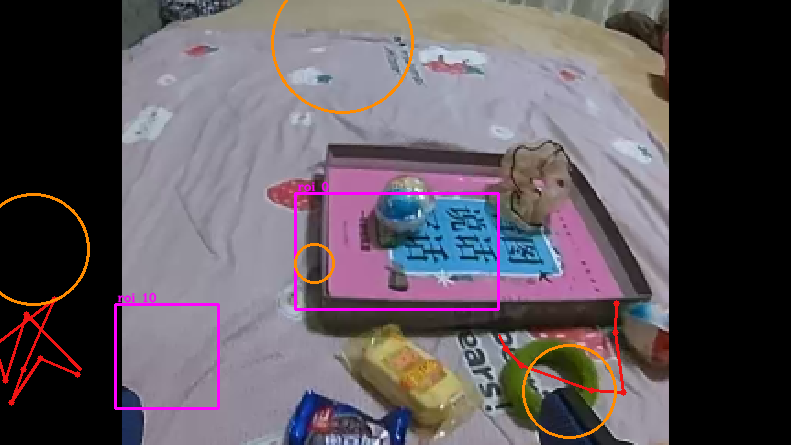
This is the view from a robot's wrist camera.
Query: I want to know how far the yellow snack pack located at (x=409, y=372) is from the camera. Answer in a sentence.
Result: From where the picture was taken, the yellow snack pack located at (x=409, y=372) is about 31.3cm away.
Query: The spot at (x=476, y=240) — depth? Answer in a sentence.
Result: Looking through the camera, the spot at (x=476, y=240) is about 47.1cm away.
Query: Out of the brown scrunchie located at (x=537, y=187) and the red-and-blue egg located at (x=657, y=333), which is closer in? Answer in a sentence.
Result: Of the brown scrunchie located at (x=537, y=187) and the red-and-blue egg located at (x=657, y=333), the lower depth value goes to the red-and-blue egg.
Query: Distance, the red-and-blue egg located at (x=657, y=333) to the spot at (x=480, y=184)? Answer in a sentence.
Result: Between the red-and-blue egg located at (x=657, y=333) and the spot at (x=480, y=184), the distance is 27.2cm.
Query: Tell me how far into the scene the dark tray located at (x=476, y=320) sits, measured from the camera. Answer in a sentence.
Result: The range from the camera to the dark tray located at (x=476, y=320) is 38.2cm.
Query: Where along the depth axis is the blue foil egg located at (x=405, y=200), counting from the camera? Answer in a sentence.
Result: The distance between the camera and the blue foil egg located at (x=405, y=200) comes out to 43.7cm.
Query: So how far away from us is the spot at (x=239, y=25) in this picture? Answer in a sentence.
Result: From the viewpoint of this photo, the spot at (x=239, y=25) is 101.1cm away.
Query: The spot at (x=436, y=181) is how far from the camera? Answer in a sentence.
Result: Judging by eye, the spot at (x=436, y=181) is 54.5cm from the camera.
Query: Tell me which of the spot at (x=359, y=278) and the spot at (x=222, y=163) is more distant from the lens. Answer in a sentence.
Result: Of the spot at (x=359, y=278) and the spot at (x=222, y=163), the one farther from the camera is the spot at (x=222, y=163).
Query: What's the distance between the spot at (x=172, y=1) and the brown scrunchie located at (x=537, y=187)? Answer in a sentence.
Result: distance from the spot at (x=172, y=1) to the brown scrunchie located at (x=537, y=187) is roughly 110.0cm
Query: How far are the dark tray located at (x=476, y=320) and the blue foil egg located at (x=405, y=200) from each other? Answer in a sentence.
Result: The distance from the dark tray located at (x=476, y=320) to the blue foil egg located at (x=405, y=200) is 12.7cm.
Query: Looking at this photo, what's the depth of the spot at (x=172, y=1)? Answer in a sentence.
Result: In this image, the depth of the spot at (x=172, y=1) is roughly 108.0cm.
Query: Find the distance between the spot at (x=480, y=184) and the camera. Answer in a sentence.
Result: From where the picture was taken, the spot at (x=480, y=184) is about 55.2cm away.
